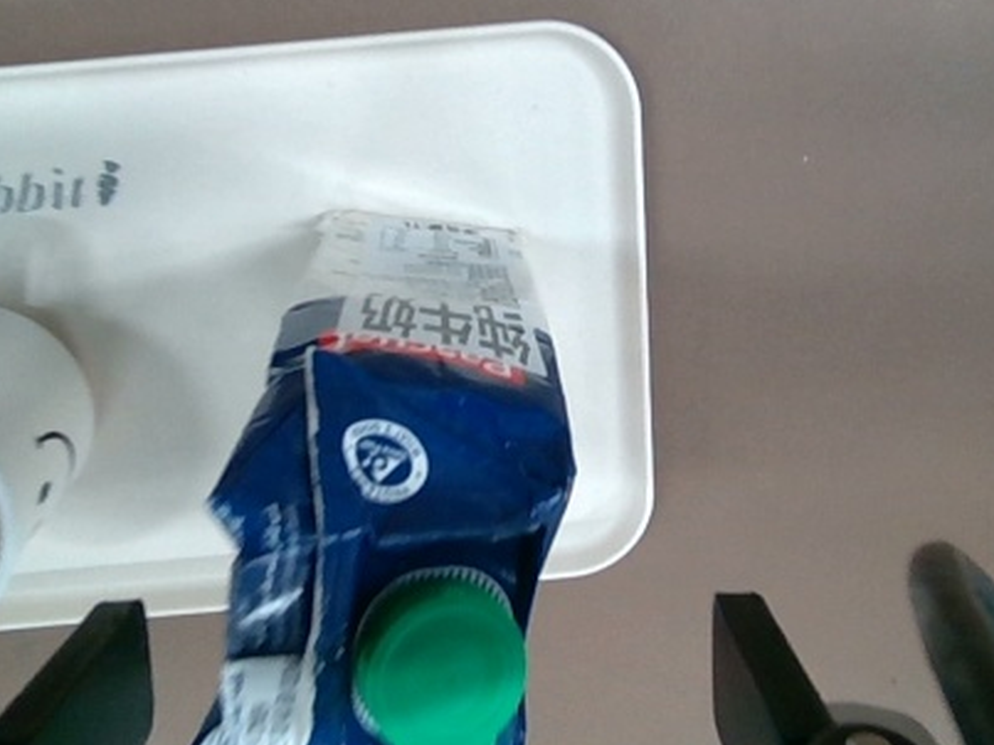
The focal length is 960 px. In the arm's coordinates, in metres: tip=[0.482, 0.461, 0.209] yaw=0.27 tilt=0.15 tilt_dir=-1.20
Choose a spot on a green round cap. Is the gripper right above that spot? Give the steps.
Green round cap: at (442, 647)
Going straight down, the gripper lands at: (433, 571)
Gap right in the image: about 0.002 m
Gap up in the image: about -0.010 m
Image right, in the arm's axes = (cos(yaw), sin(yaw)) = (cos(0.27), sin(0.27)) = (0.964, 0.267)
Image up, in the arm's axes = (-sin(yaw), cos(yaw)) = (-0.267, 0.964)
Move = gap right * image right + gap up * image up = 0.002 * (0.964, 0.267) + (-0.010) * (-0.267, 0.964) = (0.005, -0.009) m
Goal = tip + move = (0.482, 0.461) + (0.005, -0.009) = (0.487, 0.452) m
Length of the move = sqrt(0.005^2 + (-0.009)^2) = 0.010 m
Lined up (within 0.02 m)? 0.010 < 0.02, so yes
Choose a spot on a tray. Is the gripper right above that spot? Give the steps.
Tray: at (139, 198)
Going straight down, the gripper lands at: (433, 571)
Gap right in the image: about -0.113 m
Gap up in the image: about 0.034 m
Image right, in the arm's axes = (cos(yaw), sin(yaw)) = (cos(0.27), sin(0.27)) = (0.964, 0.267)
Image up, in the arm's axes = (-sin(yaw), cos(yaw)) = (-0.267, 0.964)
Move = gap right * image right + gap up * image up = -0.113 * (0.964, 0.267) + 0.034 * (-0.267, 0.964) = (-0.118, 0.003) m
Goal = tip + move = (0.482, 0.461) + (-0.118, 0.003) = (0.364, 0.464) m
Length of the move = sqrt((-0.118)^2 + 0.003^2) = 0.118 m
Lined up (within 0.02 m)? 0.118 >= 0.02, so no
